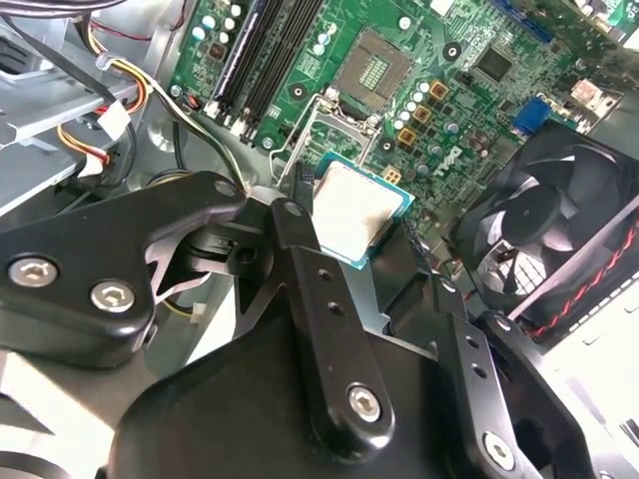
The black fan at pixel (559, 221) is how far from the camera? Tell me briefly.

Looking through the camera, the black fan at pixel (559, 221) is about 19.4 cm away.

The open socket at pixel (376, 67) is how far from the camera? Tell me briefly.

Looking through the camera, the open socket at pixel (376, 67) is about 26.6 cm away.

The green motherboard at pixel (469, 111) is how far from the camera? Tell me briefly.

Looking through the camera, the green motherboard at pixel (469, 111) is about 28.1 cm away.

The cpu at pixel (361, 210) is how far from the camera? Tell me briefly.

Looking through the camera, the cpu at pixel (361, 210) is about 14.9 cm away.

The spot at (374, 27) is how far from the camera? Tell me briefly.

Looking through the camera, the spot at (374, 27) is about 25.5 cm away.

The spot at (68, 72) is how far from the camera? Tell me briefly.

Looking through the camera, the spot at (68, 72) is about 20.5 cm away.

